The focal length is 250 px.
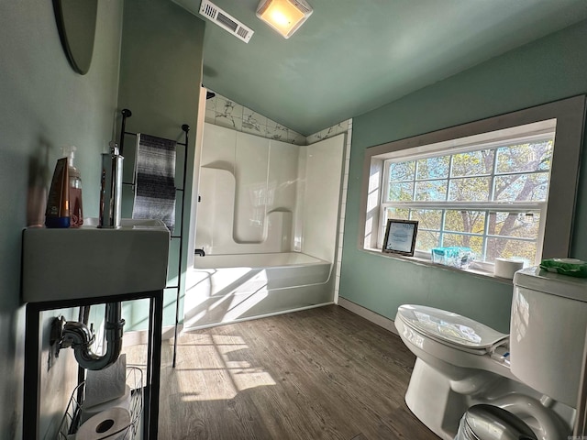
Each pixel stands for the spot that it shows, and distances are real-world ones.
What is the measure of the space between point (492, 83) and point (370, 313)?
2.17m

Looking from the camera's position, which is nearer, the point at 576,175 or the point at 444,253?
the point at 576,175

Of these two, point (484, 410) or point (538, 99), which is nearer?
point (484, 410)

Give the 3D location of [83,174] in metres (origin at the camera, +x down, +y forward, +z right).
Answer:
(-0.20, 1.12, -0.93)

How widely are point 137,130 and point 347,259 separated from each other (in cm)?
236

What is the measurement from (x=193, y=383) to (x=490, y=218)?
7.76 feet

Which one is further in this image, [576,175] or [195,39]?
[195,39]

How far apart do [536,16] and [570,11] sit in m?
0.14

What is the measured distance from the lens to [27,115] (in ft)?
1.95

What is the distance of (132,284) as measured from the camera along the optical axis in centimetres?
68

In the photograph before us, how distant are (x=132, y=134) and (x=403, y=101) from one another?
231 centimetres

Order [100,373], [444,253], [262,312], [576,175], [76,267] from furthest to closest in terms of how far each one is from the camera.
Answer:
[262,312], [444,253], [576,175], [100,373], [76,267]

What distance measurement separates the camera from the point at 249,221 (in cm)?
340

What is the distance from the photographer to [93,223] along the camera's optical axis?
974mm

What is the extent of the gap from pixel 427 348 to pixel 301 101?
261 cm

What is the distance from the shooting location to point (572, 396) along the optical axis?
0.81 metres

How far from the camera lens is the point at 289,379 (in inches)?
65.5

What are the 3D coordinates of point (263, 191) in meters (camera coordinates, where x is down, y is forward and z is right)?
(-0.40, 3.47, -0.41)

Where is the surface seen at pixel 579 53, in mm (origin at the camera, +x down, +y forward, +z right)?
(-906, 1370, 1554)

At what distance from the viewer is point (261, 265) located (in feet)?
11.2

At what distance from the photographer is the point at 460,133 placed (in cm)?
189

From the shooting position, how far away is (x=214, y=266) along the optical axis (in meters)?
3.10

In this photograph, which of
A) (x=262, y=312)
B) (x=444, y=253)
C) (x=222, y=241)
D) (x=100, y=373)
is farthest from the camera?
(x=222, y=241)
